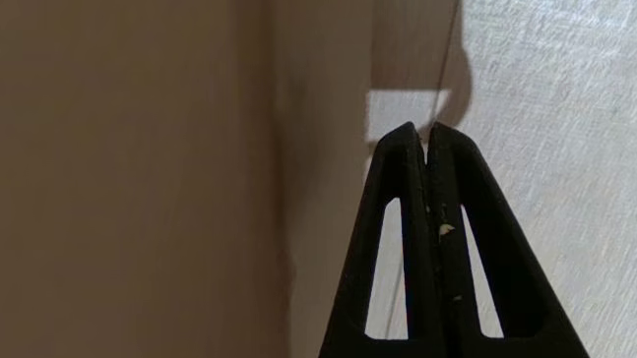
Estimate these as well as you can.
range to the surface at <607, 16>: 7.8 inches.
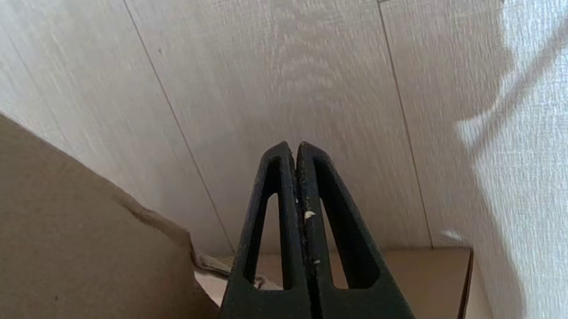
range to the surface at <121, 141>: 17.6 inches.
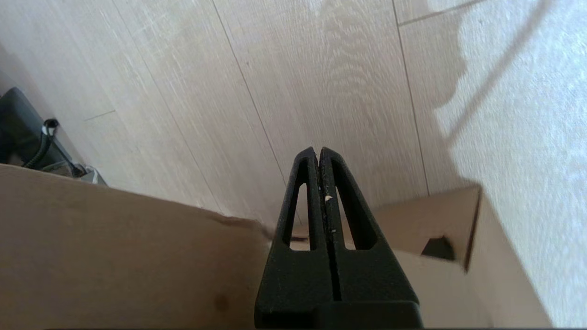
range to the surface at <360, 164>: 14.5 inches.
